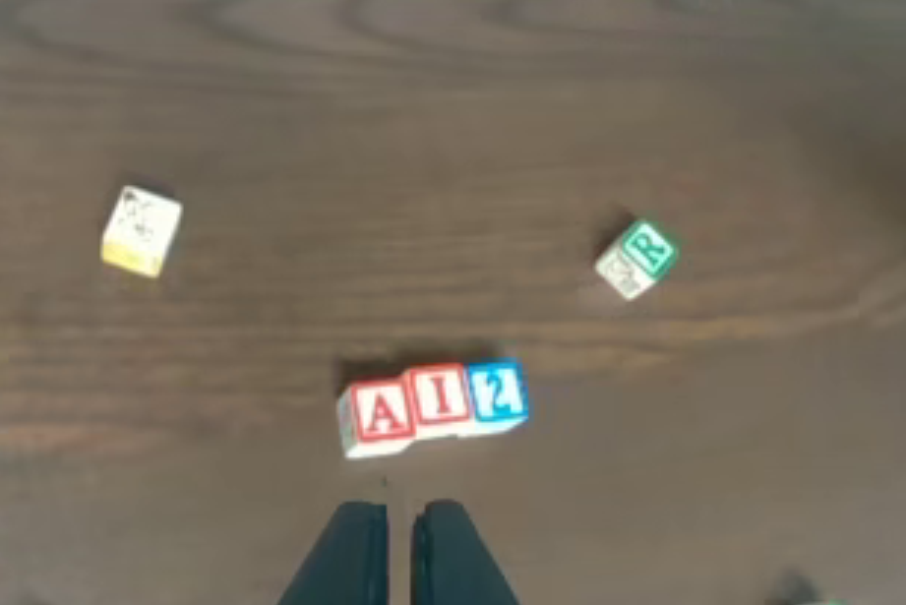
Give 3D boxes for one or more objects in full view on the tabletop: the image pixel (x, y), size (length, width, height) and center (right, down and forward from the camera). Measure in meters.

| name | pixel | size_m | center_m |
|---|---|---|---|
| white letter block | [376, 417] | [0.033, 0.033, 0.030] | [-0.041, 0.060, 0.480] |
| white letter block | [140, 228] | [0.034, 0.030, 0.031] | [-0.156, -0.032, 0.473] |
| white letter block | [641, 255] | [0.031, 0.031, 0.031] | [0.105, -0.023, 0.566] |

